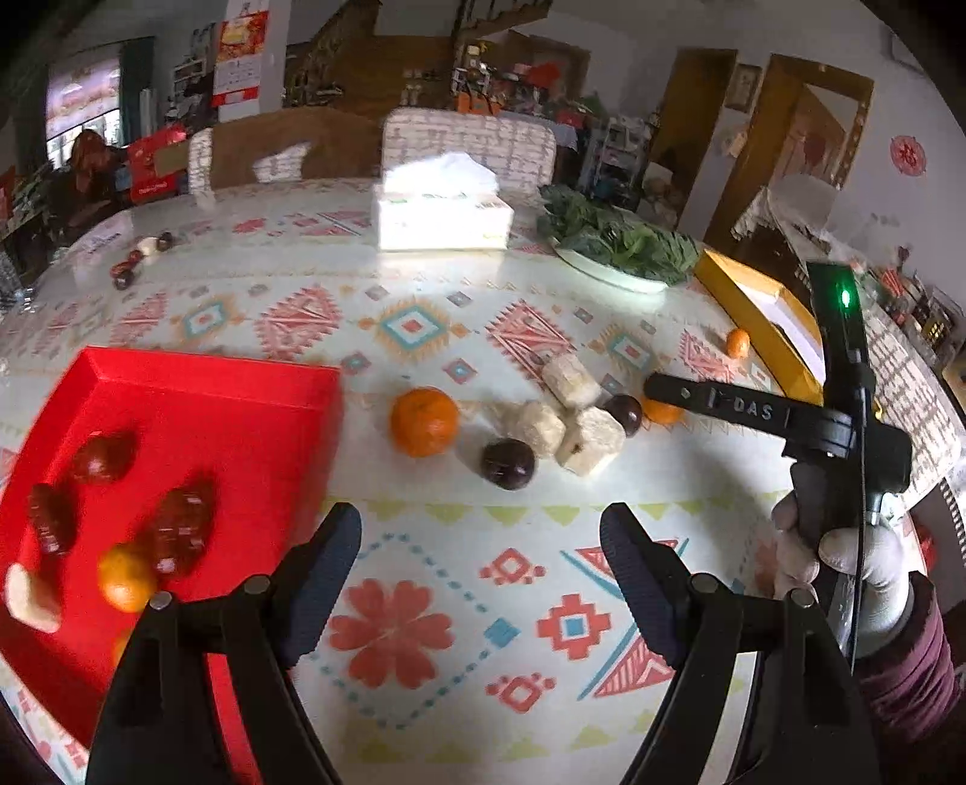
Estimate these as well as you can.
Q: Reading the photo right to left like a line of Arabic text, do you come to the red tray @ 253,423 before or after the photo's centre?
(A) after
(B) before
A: A
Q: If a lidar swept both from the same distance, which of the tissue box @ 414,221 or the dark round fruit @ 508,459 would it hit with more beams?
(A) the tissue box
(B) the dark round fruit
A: A
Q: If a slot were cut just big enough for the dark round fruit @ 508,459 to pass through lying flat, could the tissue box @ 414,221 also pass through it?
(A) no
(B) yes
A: A
